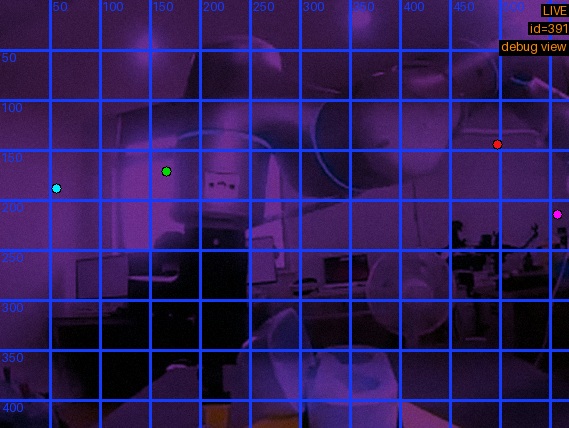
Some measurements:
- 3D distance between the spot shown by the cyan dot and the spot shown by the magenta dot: 430 cm.
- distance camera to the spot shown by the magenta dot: 251 cm.
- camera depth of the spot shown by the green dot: 319 cm.
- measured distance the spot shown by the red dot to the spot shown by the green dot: 292 cm.
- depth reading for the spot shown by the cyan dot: 264 cm.
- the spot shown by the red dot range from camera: 269 cm.
